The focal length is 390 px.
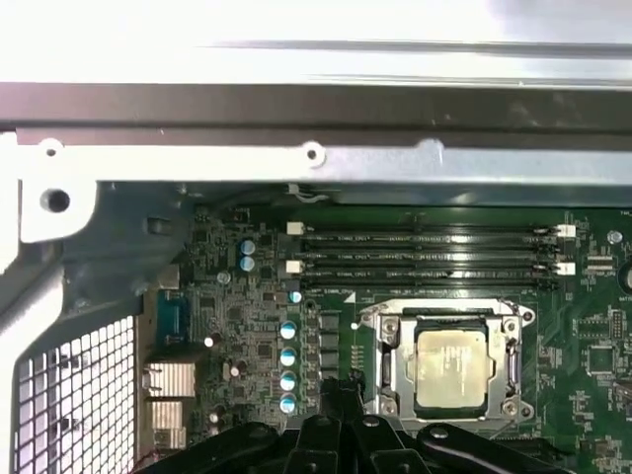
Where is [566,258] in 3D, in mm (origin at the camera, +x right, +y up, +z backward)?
(138, -9, -212)

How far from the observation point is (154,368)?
0.195m

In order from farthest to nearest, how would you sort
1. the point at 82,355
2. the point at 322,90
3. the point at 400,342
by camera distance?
the point at 400,342 → the point at 82,355 → the point at 322,90

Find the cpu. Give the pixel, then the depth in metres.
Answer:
[451,367], 0.219 metres

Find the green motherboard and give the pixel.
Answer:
(237, 317)

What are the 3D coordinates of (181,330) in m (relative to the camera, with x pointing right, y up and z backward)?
(-0.076, -0.050, -0.221)

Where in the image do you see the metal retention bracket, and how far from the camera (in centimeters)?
[513, 325], 22.2 centimeters

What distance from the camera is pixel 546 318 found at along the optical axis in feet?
0.752

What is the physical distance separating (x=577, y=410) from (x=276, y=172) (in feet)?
0.824

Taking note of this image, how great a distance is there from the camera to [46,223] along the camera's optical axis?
7.6 cm

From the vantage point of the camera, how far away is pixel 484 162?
76mm

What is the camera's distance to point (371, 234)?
226 mm

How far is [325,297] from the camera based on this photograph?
0.226 meters

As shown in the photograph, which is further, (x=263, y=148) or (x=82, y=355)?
(x=82, y=355)

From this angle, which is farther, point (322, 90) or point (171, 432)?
point (171, 432)

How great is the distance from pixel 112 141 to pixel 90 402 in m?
0.119

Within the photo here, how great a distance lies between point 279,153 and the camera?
0.247ft

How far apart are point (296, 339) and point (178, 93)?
174mm

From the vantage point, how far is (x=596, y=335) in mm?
230

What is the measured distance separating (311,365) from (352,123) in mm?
177
